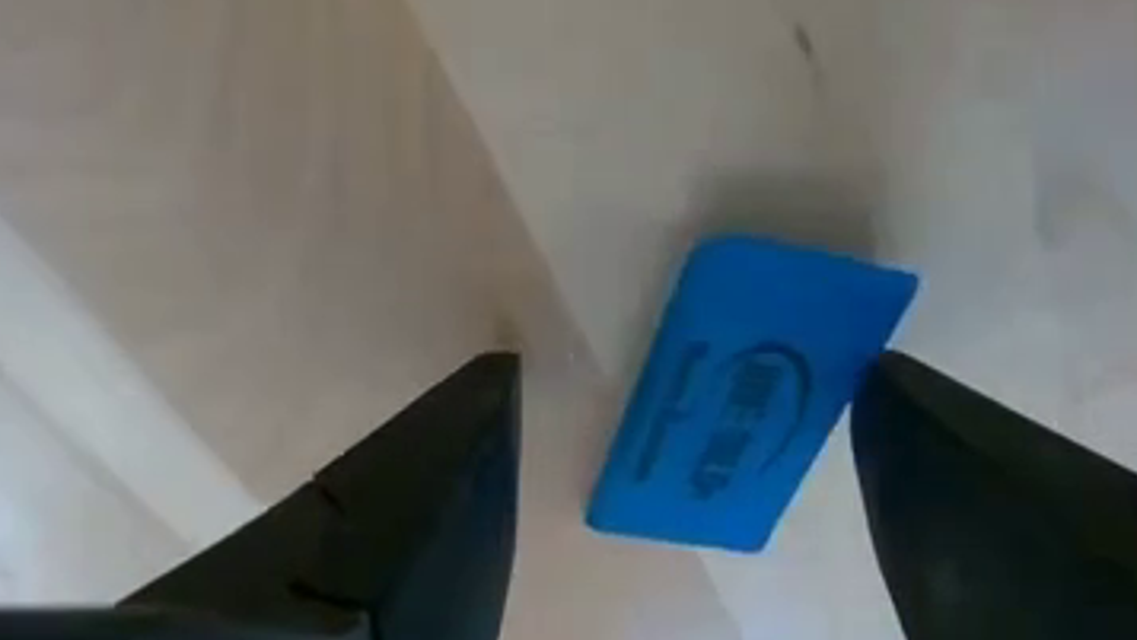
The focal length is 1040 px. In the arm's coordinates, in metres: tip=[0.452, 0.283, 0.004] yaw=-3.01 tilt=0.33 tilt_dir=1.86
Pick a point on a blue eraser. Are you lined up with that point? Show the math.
Blue eraser: at (781, 310)
Where the gripper would land: (677, 401)
Offset right in the picture: about 0.009 m
Offset up in the picture: about 0.014 m
Picture right, in the arm's axes = (cos(yaw), sin(yaw)) = (cos(-3.01), sin(-3.01)) = (-0.991, -0.131)
Picture up, in the arm's axes = (-sin(yaw), cos(yaw)) = (0.131, -0.991)
Move = offset right * picture right + offset up * picture up = 0.009 * (-0.991, -0.131) + 0.014 * (0.131, -0.991) = (-0.007, -0.015) m
Target = tip + move = (0.452, 0.283) + (-0.007, -0.015) = (0.445, 0.268) m
Distance to move = sqrt((-0.007)^2 + (-0.015)^2) = 0.017 m
Lined up (within 0.02 m)? 0.017 < 0.02, so yes
